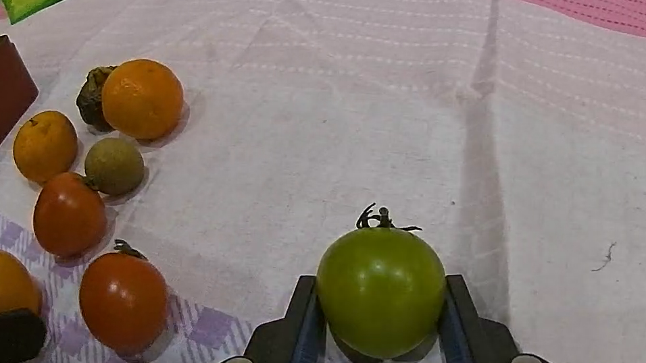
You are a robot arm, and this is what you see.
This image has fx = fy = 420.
Query: From the camera's view, which side of the orange seen at (142, 93) should I push, right or left, to slide it toward the green tomato-like fruit seen at (379, 276)?
a: left
b: right
Result: a
Query: Moving your eyes upward from the bottom of the picture, which do you hit first: the green tomato-like fruit seen at (379, 276) or the orange seen at (142, 93)?
a: the orange
b: the green tomato-like fruit
Result: b
Query: Which of the green tomato-like fruit seen at (379, 276) or the orange seen at (142, 93) leaves more empty space between itself and the top of the image?
a: the orange
b: the green tomato-like fruit
Result: b
Query: If a zoomed-in crop is centered on the orange seen at (142, 93) and I want it on the green tomato-like fruit seen at (379, 276) instead, which way do I slide the crop, left or right?
a: right
b: left
Result: a
